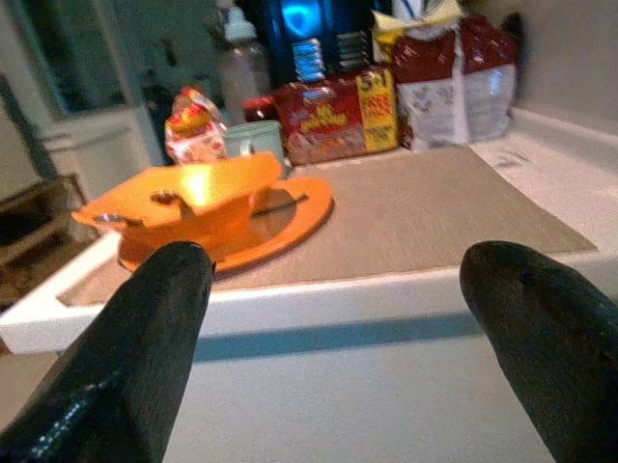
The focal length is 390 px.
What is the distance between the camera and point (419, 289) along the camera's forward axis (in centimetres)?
27.1

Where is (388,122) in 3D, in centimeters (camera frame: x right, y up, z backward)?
(11.6, 15.0, -57.3)

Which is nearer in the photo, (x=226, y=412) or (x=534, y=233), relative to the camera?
(x=534, y=233)

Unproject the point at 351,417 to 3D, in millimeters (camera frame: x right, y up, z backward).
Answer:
(38, -176, -356)

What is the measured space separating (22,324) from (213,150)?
0.360 meters

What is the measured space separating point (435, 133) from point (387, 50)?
0.544ft

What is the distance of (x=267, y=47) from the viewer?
27.45 inches

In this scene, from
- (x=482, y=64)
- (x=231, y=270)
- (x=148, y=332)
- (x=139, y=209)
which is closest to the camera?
(x=148, y=332)

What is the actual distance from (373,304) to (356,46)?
1.891 ft

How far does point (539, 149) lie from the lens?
0.471m

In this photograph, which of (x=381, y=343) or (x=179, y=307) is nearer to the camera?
(x=179, y=307)

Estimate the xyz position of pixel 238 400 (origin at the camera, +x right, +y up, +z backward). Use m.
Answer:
(-0.066, -0.161, -0.357)

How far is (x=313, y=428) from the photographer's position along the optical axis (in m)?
0.367

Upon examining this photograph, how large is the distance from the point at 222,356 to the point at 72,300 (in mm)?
135

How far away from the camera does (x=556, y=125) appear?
454 mm

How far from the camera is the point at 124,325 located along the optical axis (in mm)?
63

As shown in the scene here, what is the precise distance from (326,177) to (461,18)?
10.77 inches

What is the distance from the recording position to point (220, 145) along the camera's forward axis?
1.991 feet

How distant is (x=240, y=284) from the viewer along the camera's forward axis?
1.001 feet

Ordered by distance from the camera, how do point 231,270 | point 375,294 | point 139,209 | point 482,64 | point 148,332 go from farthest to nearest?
1. point 482,64
2. point 139,209
3. point 231,270
4. point 375,294
5. point 148,332

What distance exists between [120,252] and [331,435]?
263 mm

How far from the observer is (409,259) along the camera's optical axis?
29.2cm
